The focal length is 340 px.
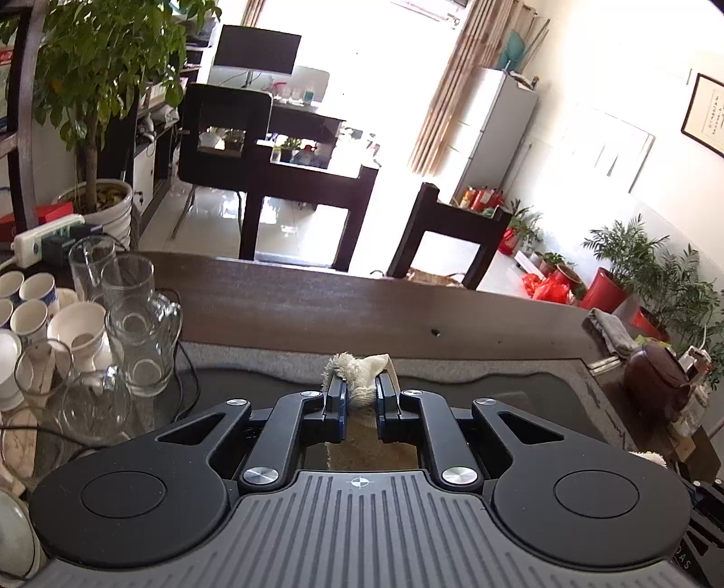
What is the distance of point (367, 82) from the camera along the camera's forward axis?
10.058 ft

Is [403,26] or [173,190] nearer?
[173,190]

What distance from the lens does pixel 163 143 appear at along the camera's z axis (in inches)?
68.82

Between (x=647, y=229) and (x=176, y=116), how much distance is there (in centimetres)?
335.4

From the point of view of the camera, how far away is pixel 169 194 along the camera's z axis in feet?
6.864

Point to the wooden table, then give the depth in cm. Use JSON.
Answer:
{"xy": [407, 311], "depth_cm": 61.9}

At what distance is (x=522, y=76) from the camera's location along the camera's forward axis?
8.980 ft

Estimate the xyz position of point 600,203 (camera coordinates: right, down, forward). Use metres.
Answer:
(2.093, -0.816, 2.319)

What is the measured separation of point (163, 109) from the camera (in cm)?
147.2

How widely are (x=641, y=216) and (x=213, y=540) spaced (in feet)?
9.591

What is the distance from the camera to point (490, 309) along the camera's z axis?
72.8cm

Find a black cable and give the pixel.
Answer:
[190,385]

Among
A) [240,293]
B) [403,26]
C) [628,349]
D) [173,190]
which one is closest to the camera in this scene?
[240,293]

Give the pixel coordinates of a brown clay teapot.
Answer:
(655, 375)

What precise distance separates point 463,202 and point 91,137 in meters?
3.466

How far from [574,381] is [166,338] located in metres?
0.751

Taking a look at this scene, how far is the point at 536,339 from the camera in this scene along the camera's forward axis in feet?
2.266

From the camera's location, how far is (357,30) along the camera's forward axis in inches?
105.51

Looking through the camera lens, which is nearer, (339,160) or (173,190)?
(173,190)

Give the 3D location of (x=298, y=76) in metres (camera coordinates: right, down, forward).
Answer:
(-0.491, -1.766, 2.251)
